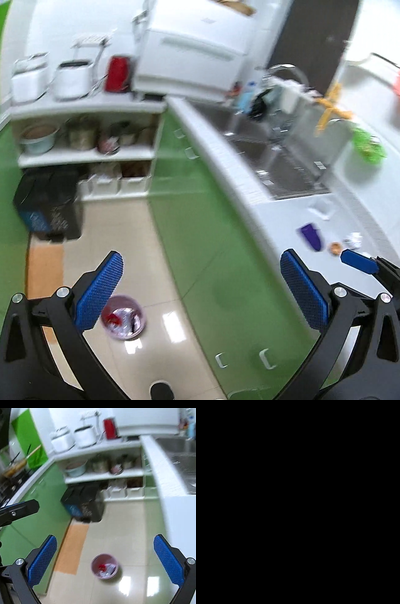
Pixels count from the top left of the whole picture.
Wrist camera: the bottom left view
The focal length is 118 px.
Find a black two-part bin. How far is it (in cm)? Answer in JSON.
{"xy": [83, 504], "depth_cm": 118.2}
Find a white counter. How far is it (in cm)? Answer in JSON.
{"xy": [188, 519], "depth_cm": 23.9}
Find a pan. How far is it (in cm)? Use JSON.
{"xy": [14, 469], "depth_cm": 85.5}
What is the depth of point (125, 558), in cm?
99.0
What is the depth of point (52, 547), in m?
0.096
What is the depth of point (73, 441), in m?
1.238
